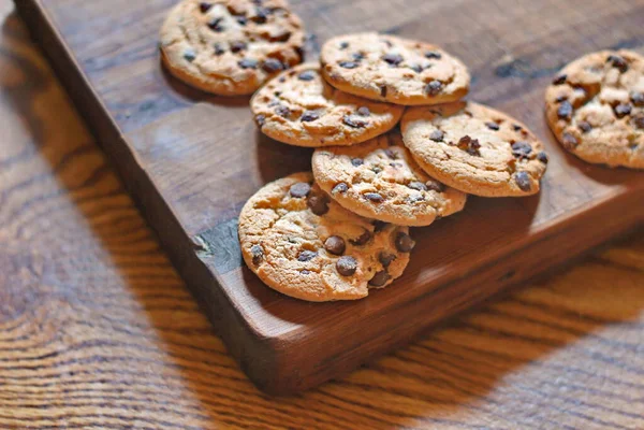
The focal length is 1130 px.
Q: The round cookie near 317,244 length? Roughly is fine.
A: Roughly 6 cm at its longest.
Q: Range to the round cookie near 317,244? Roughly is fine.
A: I'd estimate 41 cm.
